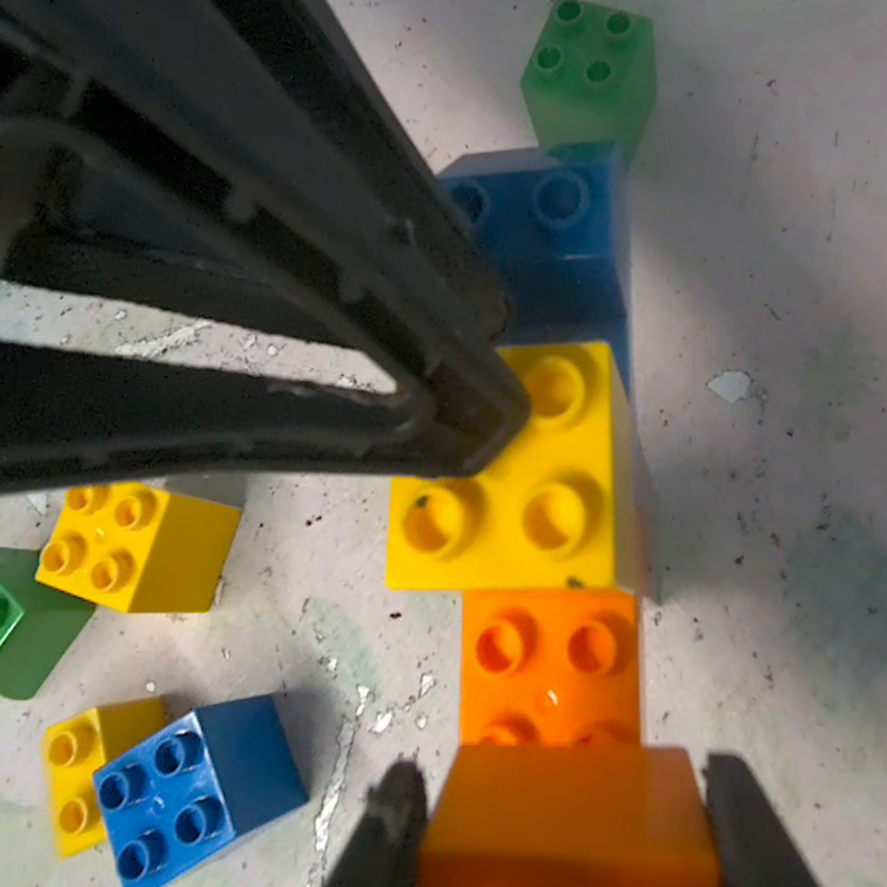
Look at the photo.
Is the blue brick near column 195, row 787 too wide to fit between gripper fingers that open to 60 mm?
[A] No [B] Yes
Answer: A
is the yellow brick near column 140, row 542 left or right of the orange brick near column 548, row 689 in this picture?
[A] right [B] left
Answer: B
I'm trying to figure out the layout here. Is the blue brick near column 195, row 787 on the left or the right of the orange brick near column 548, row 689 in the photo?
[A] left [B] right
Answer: A
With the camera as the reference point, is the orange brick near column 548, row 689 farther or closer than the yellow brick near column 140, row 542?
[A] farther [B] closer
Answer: B
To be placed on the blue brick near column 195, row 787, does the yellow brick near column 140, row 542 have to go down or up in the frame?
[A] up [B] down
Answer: B
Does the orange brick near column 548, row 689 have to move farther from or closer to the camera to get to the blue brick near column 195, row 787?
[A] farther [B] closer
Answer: A
